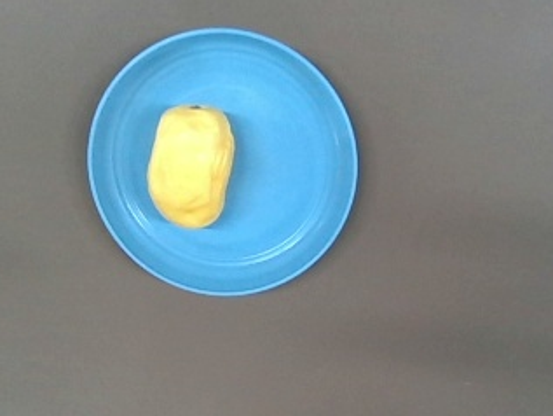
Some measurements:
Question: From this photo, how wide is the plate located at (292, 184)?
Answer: Probably around 7.7 in.

